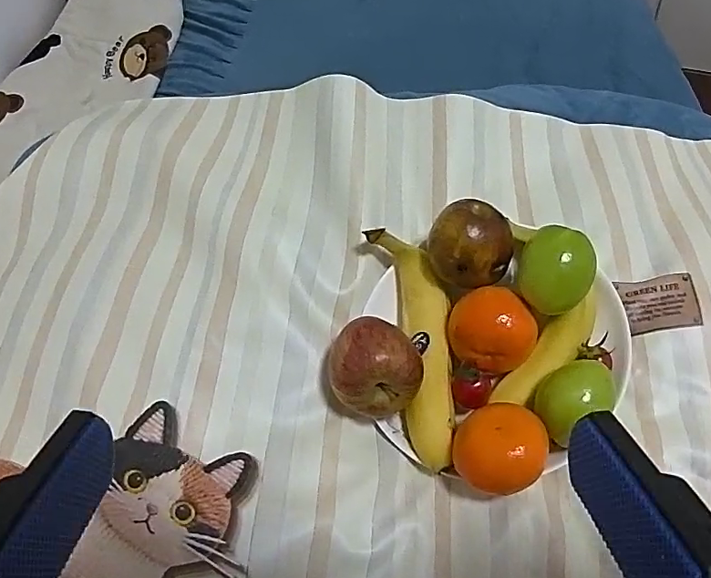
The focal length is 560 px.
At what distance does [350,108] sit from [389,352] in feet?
0.743

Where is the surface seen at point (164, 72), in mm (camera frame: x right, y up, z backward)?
(-399, 449, -1063)

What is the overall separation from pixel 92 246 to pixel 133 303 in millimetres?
74

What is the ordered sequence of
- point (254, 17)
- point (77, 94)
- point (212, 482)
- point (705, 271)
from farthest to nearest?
point (254, 17) → point (77, 94) → point (705, 271) → point (212, 482)

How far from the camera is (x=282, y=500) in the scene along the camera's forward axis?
0.343m

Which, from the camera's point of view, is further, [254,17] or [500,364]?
[254,17]

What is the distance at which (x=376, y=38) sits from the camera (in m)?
1.089

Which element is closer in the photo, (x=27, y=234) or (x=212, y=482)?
(x=212, y=482)

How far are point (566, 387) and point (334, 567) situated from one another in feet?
0.611

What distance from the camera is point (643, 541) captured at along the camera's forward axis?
8.0 centimetres

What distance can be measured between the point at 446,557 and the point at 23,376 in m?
0.329

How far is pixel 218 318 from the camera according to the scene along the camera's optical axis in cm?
39.8

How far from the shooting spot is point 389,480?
0.361m

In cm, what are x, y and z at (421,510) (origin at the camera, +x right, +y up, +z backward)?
(4.4, -14.7, -35.0)

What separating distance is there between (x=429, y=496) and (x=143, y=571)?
0.192m

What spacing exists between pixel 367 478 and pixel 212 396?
119 millimetres

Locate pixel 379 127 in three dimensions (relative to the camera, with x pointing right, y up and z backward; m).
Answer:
(0.022, 0.141, -0.478)

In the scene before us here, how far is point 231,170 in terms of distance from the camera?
0.461 metres

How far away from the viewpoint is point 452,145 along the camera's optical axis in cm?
47.7

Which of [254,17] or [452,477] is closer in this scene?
[452,477]

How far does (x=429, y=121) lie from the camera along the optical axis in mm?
484

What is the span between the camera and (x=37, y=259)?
1.404ft

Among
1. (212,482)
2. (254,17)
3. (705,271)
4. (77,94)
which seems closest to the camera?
(212,482)
